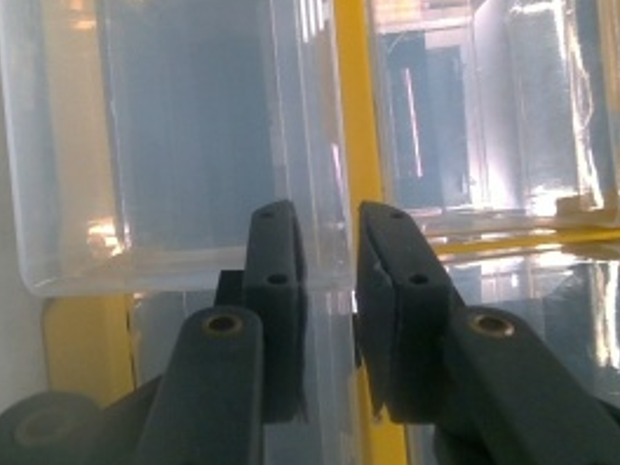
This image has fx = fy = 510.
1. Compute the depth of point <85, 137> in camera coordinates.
6.2 inches
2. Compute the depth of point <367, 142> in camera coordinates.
6.7 inches
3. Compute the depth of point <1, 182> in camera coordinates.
5.5 inches
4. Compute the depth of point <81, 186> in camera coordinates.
6.0 inches
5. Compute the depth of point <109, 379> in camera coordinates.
6.6 inches
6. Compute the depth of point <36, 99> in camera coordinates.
5.2 inches
